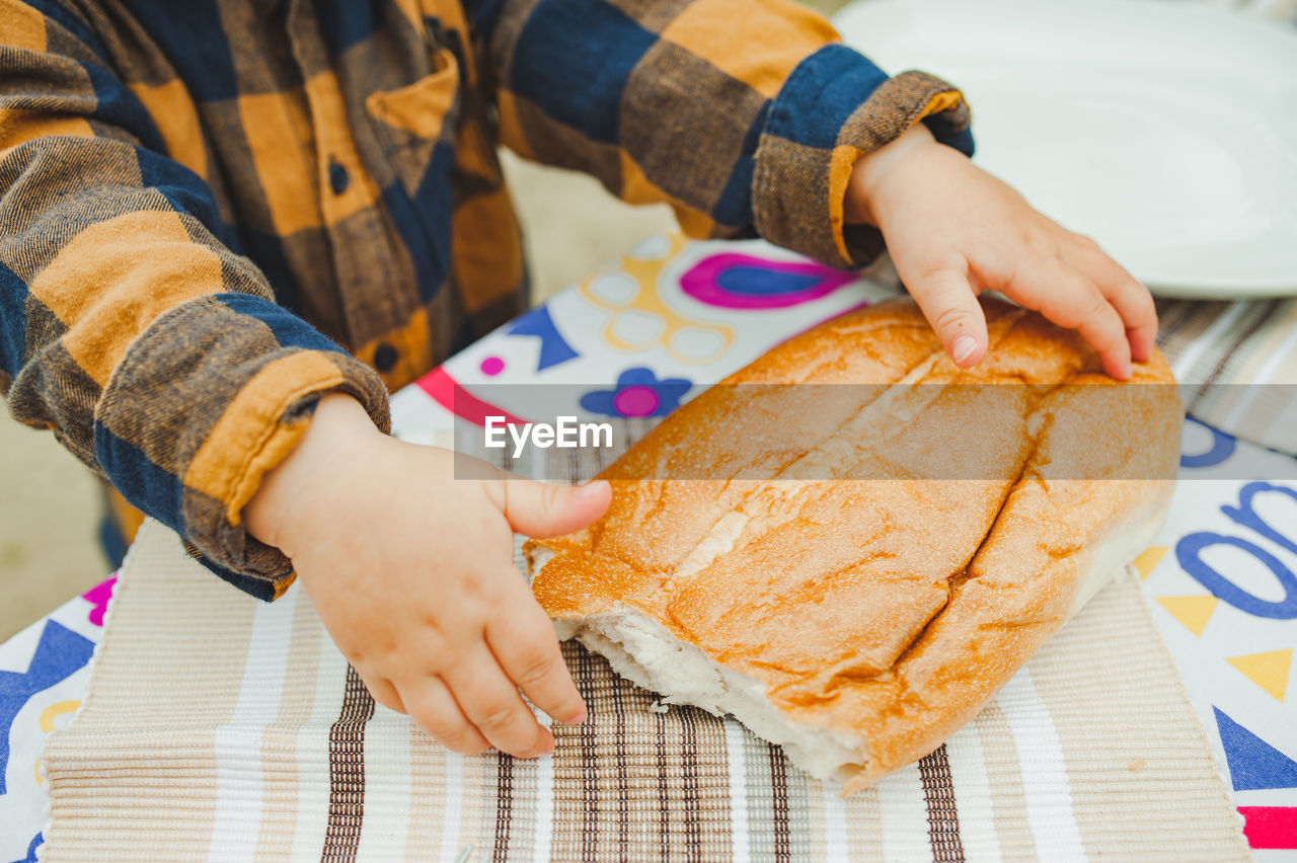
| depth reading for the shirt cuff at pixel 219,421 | 230 millimetres. |
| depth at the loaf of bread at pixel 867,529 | 281 millimetres. |
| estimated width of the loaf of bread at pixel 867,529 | 130 millimetres. |
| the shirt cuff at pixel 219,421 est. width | 71 millimetres. |
